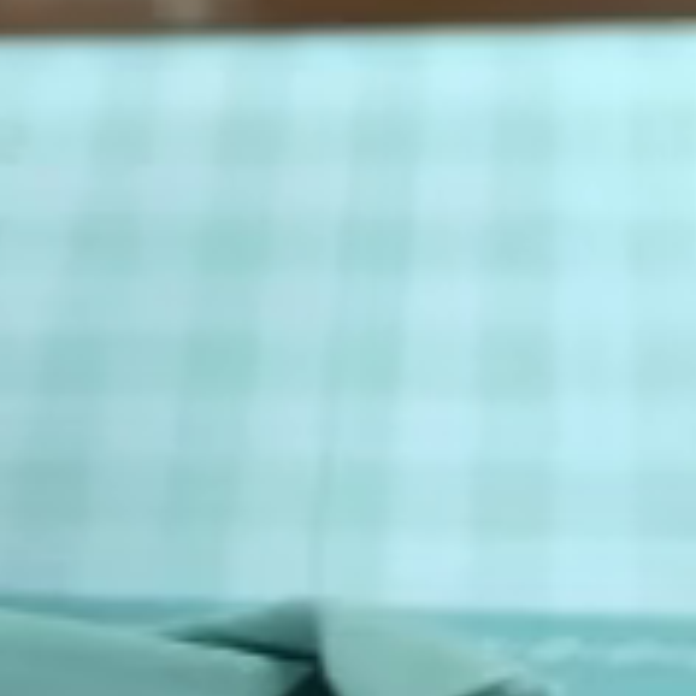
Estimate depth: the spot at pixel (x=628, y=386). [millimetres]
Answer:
690
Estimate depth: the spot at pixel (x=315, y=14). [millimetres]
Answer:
833
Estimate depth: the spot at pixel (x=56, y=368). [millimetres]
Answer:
735
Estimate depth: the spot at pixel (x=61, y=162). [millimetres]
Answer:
805
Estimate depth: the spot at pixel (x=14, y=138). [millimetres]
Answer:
817
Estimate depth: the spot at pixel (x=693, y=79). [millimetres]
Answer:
778
